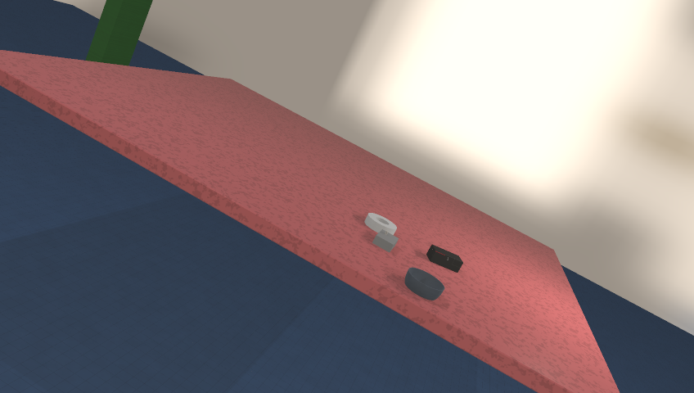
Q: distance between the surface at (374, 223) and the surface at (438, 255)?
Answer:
149 millimeters
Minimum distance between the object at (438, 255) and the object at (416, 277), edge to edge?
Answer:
159 millimeters
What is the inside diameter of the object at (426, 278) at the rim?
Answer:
68 millimeters
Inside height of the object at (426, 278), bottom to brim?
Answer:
21 millimeters
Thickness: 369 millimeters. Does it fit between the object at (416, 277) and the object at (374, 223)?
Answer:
no
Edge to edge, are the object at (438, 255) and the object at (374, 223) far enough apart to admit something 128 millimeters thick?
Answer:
no
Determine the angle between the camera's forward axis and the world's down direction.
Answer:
76°
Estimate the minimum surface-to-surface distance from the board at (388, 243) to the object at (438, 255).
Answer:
83 millimeters
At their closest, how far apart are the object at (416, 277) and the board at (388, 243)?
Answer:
101 millimeters
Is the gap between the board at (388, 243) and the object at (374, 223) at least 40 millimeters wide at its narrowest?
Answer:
no
